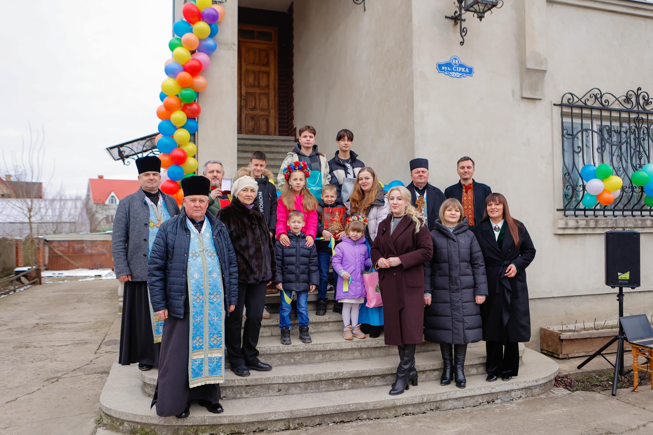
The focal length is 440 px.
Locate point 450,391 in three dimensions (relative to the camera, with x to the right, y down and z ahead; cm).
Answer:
(111, 157, 399)

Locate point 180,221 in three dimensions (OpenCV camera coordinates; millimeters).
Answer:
(-1099, 33, 3350)

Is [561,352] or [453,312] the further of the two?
[561,352]

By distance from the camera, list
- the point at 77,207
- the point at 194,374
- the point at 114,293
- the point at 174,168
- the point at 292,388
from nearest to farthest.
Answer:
1. the point at 194,374
2. the point at 292,388
3. the point at 174,168
4. the point at 114,293
5. the point at 77,207

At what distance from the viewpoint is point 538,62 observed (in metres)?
5.98

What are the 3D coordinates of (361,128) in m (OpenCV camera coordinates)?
(0.57, -1.45, 7.24)

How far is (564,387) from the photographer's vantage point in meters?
4.64

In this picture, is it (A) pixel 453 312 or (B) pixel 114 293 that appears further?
(B) pixel 114 293

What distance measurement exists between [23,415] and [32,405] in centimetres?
22

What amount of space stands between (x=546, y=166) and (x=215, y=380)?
5.15 m

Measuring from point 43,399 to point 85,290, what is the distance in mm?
10136

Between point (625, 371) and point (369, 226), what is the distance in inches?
136

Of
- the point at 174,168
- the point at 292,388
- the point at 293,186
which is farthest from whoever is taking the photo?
the point at 174,168

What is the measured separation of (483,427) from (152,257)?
9.57 ft

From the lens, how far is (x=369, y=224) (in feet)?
15.1

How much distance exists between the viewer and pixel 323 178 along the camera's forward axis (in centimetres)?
518

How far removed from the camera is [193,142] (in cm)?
595

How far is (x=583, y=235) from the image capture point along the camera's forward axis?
6246mm

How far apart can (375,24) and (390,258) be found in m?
4.33

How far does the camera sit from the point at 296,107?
35.1 ft

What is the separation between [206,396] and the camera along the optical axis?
135 inches

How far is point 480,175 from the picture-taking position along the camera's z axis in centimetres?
584

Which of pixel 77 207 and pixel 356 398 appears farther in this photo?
pixel 77 207
